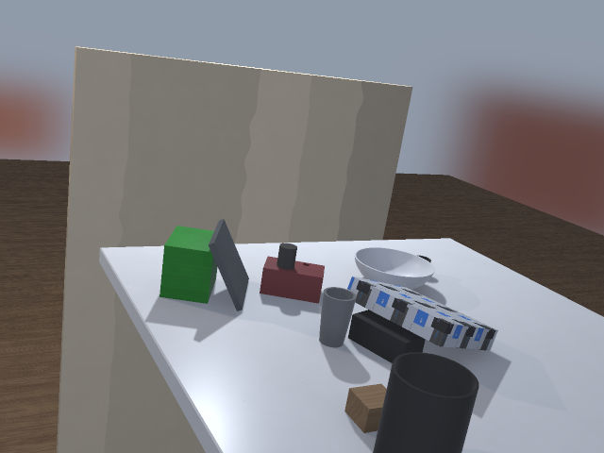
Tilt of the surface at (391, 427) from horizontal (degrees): 90 degrees
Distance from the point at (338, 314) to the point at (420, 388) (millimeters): 217 mm
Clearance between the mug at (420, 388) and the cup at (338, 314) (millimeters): 190 mm
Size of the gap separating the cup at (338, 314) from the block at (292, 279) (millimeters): 111 mm
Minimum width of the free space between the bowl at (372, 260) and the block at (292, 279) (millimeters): 81 mm
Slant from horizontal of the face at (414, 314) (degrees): 73 degrees
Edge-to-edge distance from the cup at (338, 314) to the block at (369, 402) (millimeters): 144 mm
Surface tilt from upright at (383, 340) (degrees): 0 degrees
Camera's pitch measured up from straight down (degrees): 73 degrees
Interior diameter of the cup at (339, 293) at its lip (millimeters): 41 mm
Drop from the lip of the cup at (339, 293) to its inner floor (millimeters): 72 mm
